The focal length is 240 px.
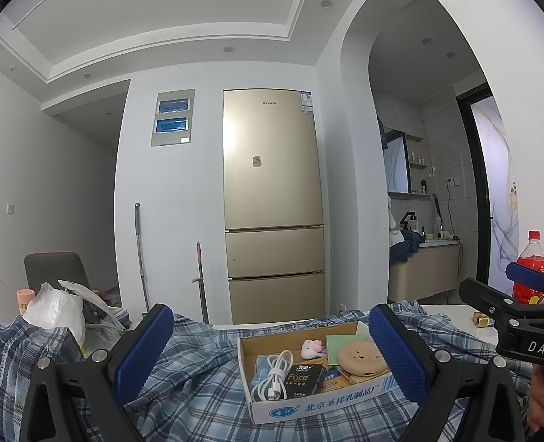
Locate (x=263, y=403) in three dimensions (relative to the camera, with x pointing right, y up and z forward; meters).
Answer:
(-0.009, -0.195, 0.196)

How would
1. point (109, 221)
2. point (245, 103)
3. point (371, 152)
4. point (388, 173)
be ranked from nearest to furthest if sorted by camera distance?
point (245, 103)
point (371, 152)
point (388, 173)
point (109, 221)

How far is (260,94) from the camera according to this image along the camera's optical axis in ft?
4.023

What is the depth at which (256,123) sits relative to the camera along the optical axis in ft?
3.983

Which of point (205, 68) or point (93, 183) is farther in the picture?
point (93, 183)

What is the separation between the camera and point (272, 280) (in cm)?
119.5

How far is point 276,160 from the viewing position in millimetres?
1222

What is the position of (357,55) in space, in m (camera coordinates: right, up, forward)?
(0.624, 1.237, 1.334)

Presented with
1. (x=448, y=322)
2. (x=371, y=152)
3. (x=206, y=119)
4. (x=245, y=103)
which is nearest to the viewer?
(x=448, y=322)

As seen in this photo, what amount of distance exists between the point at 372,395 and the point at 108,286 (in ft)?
12.695

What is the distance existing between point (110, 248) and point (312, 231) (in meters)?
3.399

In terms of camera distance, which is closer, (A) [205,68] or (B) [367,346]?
(B) [367,346]

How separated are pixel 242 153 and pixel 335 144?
0.779 metres

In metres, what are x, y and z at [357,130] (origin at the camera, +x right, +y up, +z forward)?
(0.557, 0.599, 1.392)

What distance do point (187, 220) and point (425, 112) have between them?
2.584 m

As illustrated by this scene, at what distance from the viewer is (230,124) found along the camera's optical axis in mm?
1194

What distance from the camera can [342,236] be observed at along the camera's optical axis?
1.588 m

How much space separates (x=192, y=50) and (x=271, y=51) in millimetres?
666

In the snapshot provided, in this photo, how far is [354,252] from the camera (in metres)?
1.414

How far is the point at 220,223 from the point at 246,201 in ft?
1.757

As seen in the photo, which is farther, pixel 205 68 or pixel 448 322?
pixel 205 68

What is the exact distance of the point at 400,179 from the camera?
1997 millimetres

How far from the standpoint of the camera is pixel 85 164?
251.0cm
